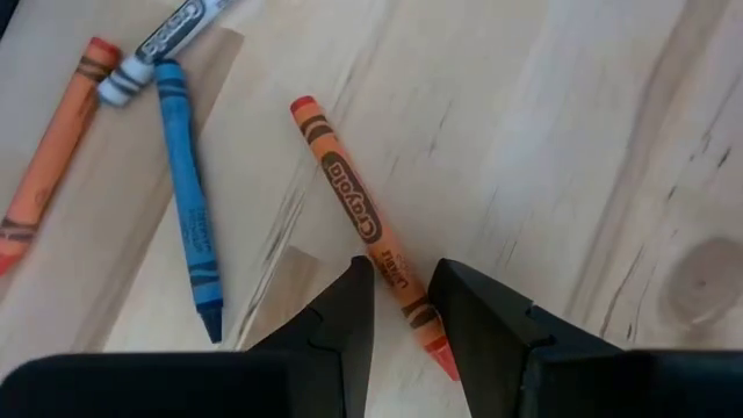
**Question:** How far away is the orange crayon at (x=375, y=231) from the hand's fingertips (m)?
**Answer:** 0.028 m

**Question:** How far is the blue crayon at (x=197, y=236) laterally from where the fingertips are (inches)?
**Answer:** left by 2.2 in

